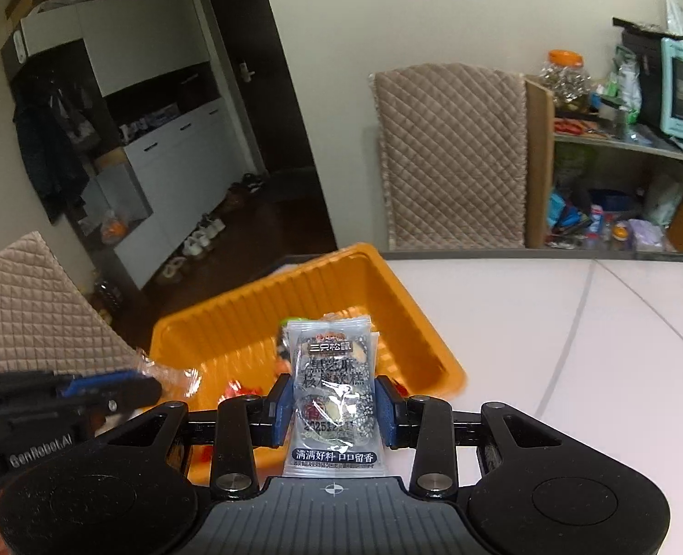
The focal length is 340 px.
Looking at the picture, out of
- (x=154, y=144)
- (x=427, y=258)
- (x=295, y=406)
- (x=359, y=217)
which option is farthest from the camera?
(x=154, y=144)

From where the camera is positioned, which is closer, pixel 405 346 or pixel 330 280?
pixel 405 346

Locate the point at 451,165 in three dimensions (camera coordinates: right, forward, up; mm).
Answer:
(317, 918, 326)

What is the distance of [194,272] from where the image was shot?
2065 mm

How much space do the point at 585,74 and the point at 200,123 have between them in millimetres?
2510

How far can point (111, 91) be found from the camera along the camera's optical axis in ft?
4.95

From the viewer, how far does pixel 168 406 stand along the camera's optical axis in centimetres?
8.3

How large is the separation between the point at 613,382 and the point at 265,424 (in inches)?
13.37

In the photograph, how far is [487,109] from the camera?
31.35 inches

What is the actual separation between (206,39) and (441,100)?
2536 mm

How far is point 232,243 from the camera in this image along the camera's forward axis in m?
2.24

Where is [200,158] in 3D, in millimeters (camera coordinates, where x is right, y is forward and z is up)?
(-1070, 2365, 933)

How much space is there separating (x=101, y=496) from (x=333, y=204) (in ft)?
4.65

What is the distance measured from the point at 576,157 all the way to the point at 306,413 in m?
1.29

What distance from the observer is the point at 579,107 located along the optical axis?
0.73 meters

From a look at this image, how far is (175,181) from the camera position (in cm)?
213.4

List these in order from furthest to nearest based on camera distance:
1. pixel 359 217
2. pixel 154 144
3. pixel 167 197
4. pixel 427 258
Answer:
pixel 167 197, pixel 154 144, pixel 359 217, pixel 427 258

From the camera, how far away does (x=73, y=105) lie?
142.9 cm

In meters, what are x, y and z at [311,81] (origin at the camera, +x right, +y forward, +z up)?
(-0.101, 1.075, 0.700)

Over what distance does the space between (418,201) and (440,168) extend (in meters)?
0.13

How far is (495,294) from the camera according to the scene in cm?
38.0

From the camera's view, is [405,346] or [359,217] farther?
[359,217]

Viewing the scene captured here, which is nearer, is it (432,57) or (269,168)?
(432,57)
